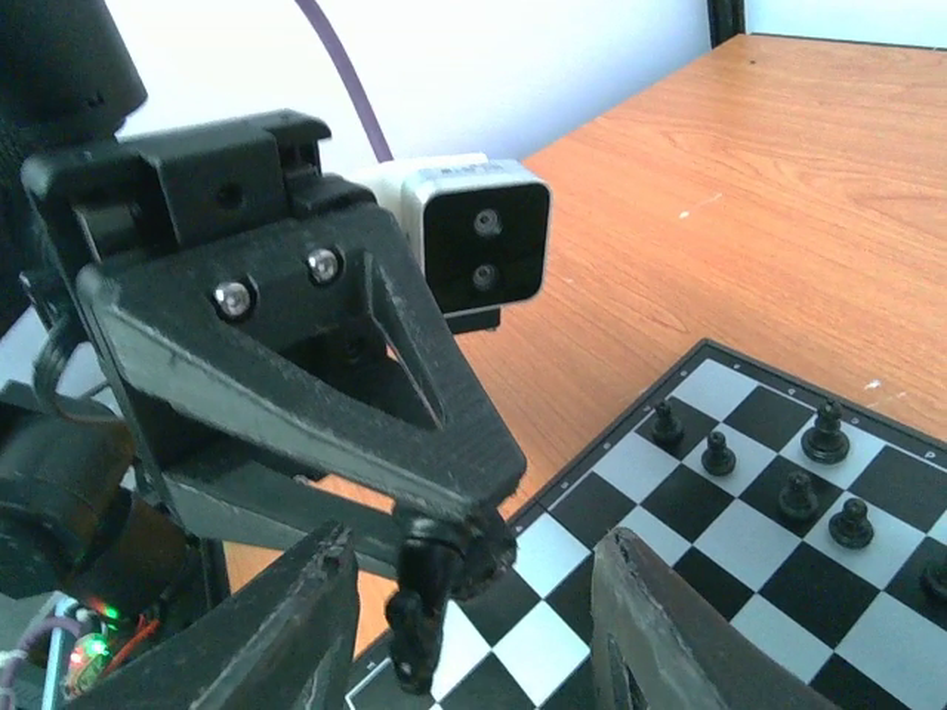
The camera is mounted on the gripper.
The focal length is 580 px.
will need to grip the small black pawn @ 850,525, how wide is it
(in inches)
It measures about 0.7 inches.
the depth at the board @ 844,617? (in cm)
It's about 21.9 centimetres away.
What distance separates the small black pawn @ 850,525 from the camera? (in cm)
About 23.3 centimetres from the camera.
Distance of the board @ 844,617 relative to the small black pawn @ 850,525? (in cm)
Approximately 3.6 centimetres.
